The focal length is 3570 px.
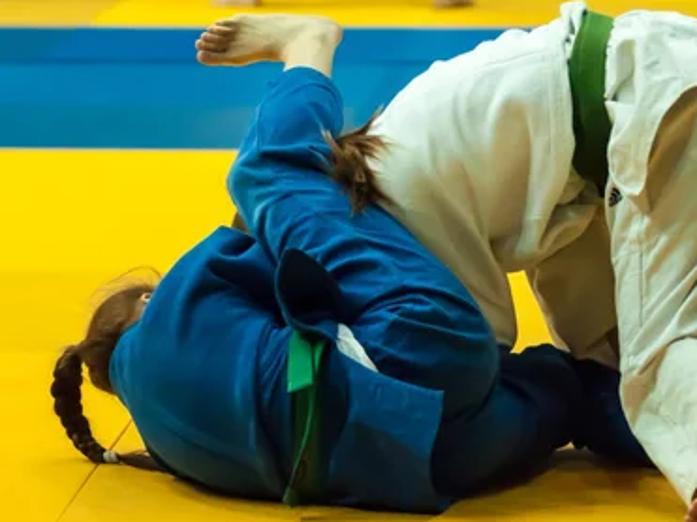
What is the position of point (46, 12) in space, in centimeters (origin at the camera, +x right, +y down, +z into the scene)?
(-102, -84, 1206)

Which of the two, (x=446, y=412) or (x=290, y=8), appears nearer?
(x=446, y=412)

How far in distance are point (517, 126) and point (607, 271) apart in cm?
48

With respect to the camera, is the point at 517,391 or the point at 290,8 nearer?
the point at 517,391

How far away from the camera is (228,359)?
4855mm

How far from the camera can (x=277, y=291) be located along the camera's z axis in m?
4.86

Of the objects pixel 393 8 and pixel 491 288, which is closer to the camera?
pixel 491 288

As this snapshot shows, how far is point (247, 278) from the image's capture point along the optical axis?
199 inches

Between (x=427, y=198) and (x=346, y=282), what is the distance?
0.24 meters

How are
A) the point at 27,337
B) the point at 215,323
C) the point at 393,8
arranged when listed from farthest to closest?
the point at 393,8, the point at 27,337, the point at 215,323

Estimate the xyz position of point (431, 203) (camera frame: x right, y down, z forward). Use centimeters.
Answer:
(12, -8, 516)

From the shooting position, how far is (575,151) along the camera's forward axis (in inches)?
203

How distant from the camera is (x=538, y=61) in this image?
520 centimetres

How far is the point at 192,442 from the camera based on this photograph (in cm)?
497

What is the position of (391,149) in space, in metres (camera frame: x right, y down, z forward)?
(0.06, -0.16, 5.21)

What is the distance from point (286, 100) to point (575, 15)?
0.45 m

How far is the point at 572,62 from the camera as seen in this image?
5156 millimetres

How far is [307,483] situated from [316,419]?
184 millimetres

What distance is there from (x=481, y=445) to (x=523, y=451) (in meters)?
0.18

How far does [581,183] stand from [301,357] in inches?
26.7

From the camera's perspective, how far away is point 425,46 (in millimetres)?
11124

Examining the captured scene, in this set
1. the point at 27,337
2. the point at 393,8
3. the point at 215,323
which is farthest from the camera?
the point at 393,8

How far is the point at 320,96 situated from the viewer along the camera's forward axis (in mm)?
5366
